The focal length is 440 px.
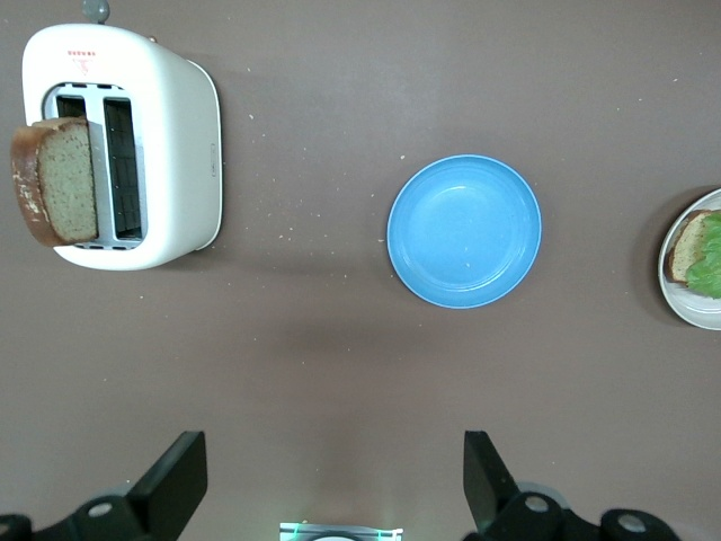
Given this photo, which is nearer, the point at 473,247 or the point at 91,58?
the point at 91,58

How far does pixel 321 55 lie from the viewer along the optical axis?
20.79 inches

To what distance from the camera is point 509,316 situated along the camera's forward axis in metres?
0.61

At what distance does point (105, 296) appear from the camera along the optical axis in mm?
601

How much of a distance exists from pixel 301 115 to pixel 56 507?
0.71 m

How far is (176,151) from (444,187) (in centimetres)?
31.6

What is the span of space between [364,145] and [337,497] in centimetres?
53.0

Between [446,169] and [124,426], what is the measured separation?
0.59 metres

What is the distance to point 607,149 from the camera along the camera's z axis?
1.826 feet

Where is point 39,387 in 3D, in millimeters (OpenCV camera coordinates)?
(-475, 164, 634)

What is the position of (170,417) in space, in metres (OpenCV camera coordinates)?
(-0.289, 0.212, 0.647)

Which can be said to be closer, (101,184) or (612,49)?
(101,184)

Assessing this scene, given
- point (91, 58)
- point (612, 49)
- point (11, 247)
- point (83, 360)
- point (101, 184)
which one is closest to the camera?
point (91, 58)

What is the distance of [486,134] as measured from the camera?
1.810 feet

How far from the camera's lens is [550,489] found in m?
0.68

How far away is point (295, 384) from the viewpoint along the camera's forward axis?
0.63 meters

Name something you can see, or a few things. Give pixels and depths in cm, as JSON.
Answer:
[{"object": "toaster", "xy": [169, 147], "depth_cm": 40.7}]

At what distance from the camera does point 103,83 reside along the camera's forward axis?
0.39m
